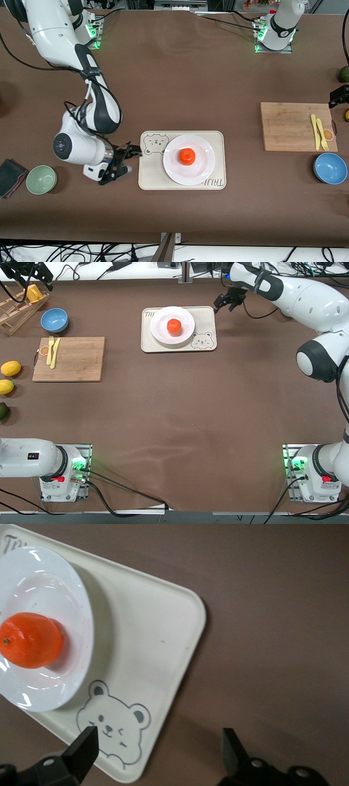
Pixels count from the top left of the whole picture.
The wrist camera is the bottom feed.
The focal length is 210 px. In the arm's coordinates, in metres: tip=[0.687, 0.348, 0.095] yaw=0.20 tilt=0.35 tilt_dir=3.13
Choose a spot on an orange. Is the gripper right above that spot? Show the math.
Orange: pixel (30, 639)
Spot straight below the gripper: (192, 702)
Offset right in the image: about -0.190 m
Offset up in the image: about 0.077 m
Image right, in the arm's axes = (cos(yaw), sin(yaw)) = (cos(0.20), sin(0.20)) = (0.980, 0.199)
Image up, in the arm's axes = (-sin(yaw), cos(yaw)) = (-0.199, 0.980)
Move = offset right * image right + offset up * image up = -0.190 * (0.980, 0.199) + 0.077 * (-0.199, 0.980) = (-0.202, 0.038) m
New position = tip + move = (0.687, 0.348) + (-0.202, 0.038) = (0.485, 0.386) m
Distance to move = sqrt((-0.202)^2 + 0.038^2) = 0.206 m
Lined up (within 0.02 m)? 0.206 >= 0.02, so no
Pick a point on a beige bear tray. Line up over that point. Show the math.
Beige bear tray: pixel (147, 643)
Spot straight below the gripper: (192, 702)
Offset right in the image: about -0.056 m
Offset up in the image: about 0.071 m
Image right, in the arm's axes = (cos(yaw), sin(yaw)) = (cos(0.20), sin(0.20)) = (0.980, 0.199)
Image up, in the arm's axes = (-sin(yaw), cos(yaw)) = (-0.199, 0.980)
Move = offset right * image right + offset up * image up = -0.056 * (0.980, 0.199) + 0.071 * (-0.199, 0.980) = (-0.069, 0.058) m
New position = tip + move = (0.687, 0.348) + (-0.069, 0.058) = (0.618, 0.406) m
Distance to move = sqrt((-0.069)^2 + 0.058^2) = 0.090 m
Lined up already (within 0.02 m)? 0.090 >= 0.02, so no
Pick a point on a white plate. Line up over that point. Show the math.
White plate: pixel (37, 584)
Spot straight below the gripper: (192, 702)
Offset right in the image: about -0.232 m
Offset up in the image: about 0.161 m
Image right, in the arm's axes = (cos(yaw), sin(yaw)) = (cos(0.20), sin(0.20)) = (0.980, 0.199)
Image up, in the arm's axes = (-sin(yaw), cos(yaw)) = (-0.199, 0.980)
Move = offset right * image right + offset up * image up = -0.232 * (0.980, 0.199) + 0.161 * (-0.199, 0.980) = (-0.259, 0.112) m
New position = tip + move = (0.687, 0.348) + (-0.259, 0.112) = (0.428, 0.460) m
Distance to move = sqrt((-0.259)^2 + 0.112^2) = 0.282 m
Lined up already (within 0.02 m)? 0.282 >= 0.02, so no
